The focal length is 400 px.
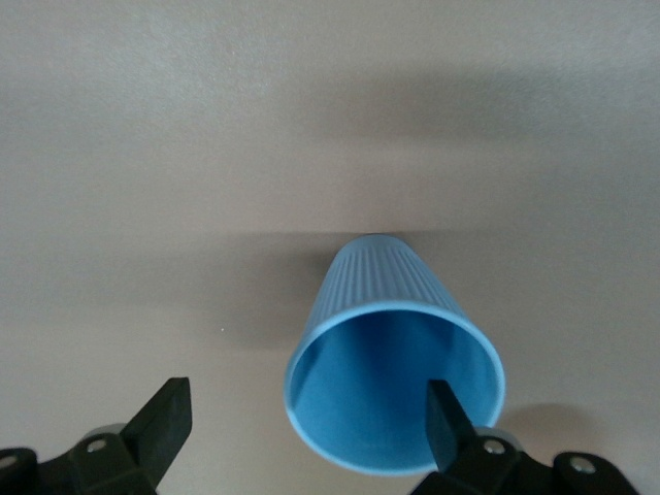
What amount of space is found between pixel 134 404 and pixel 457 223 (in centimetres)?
25.7

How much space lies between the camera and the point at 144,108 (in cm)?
20.9

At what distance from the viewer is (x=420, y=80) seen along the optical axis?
0.204 m

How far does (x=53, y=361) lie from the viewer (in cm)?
27.3

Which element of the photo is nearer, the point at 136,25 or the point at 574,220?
the point at 136,25

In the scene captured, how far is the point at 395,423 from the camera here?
18.5 centimetres

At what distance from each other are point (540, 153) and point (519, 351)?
0.433 feet

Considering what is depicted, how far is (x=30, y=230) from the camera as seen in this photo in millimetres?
235

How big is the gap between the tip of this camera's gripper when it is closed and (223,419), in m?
0.158

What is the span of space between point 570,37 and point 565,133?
46 millimetres

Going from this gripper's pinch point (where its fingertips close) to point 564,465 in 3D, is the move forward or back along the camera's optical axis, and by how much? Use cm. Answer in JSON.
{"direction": "back", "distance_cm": 6.9}

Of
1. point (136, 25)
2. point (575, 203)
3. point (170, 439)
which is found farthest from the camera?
point (575, 203)

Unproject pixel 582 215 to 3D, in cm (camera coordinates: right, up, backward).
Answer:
(14.5, 2.2, -23.1)

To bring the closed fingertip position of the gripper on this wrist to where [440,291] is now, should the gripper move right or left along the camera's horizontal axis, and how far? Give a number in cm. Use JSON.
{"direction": "right", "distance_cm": 5.4}

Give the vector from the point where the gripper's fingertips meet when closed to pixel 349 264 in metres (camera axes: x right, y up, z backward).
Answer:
(0.018, 0.056, -0.025)

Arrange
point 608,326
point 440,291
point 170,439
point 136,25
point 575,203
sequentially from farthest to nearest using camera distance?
point 608,326 → point 575,203 → point 136,25 → point 440,291 → point 170,439

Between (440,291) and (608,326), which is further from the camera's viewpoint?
(608,326)

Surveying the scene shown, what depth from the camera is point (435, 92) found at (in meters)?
0.206

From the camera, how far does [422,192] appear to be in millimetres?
226

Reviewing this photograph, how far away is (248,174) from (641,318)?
265 millimetres

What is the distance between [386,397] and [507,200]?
0.423 ft

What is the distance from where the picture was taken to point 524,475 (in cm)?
9.9

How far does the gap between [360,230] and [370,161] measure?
4.1 cm

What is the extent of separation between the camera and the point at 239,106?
20.9cm

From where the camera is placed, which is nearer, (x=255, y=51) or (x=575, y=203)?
(x=255, y=51)

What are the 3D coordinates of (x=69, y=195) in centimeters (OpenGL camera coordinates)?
(-15.1, 3.2, -22.7)

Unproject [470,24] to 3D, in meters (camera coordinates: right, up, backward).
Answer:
(0.067, 0.111, -0.194)
